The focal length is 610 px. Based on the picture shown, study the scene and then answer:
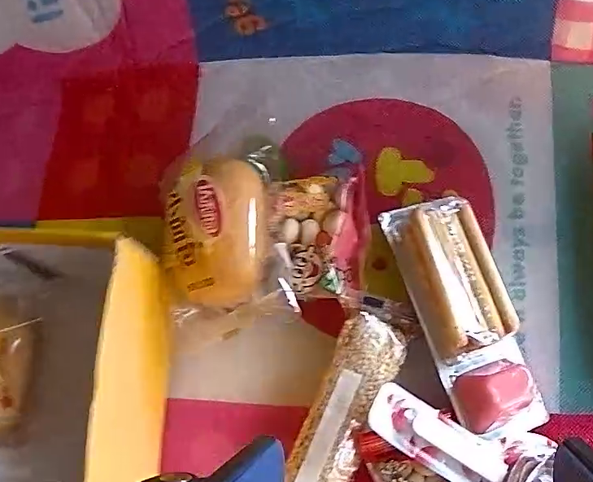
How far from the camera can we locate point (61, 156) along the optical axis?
1.185 feet

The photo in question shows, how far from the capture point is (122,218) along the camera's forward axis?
0.339 meters

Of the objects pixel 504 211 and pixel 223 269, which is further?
pixel 504 211

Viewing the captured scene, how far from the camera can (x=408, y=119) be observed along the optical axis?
32.1 centimetres

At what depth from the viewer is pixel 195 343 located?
12.12 inches

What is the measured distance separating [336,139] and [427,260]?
95 mm

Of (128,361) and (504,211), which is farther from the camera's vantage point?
(504,211)

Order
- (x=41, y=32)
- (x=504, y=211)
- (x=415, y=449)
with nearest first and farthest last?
(x=415, y=449) → (x=504, y=211) → (x=41, y=32)

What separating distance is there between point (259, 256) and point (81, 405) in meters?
0.133

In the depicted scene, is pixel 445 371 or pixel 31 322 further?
pixel 31 322

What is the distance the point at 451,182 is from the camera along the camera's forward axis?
30.7 centimetres

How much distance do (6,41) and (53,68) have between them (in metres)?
0.039

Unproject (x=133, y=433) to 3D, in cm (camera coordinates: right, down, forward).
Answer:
(-7.5, 8.2, 25.6)

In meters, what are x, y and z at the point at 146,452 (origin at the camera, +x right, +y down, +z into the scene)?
(-0.073, 0.096, 0.268)

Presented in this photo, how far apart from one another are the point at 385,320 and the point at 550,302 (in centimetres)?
8.3

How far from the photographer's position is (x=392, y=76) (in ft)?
1.075

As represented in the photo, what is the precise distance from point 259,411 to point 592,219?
0.641 feet

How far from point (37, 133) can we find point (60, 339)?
0.141m

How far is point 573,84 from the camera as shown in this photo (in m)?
0.305

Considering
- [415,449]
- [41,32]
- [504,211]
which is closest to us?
[415,449]

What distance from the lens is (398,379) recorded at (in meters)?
0.278

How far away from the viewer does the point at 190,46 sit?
0.344 meters

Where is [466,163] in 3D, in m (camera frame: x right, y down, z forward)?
(0.087, -0.042, 0.309)
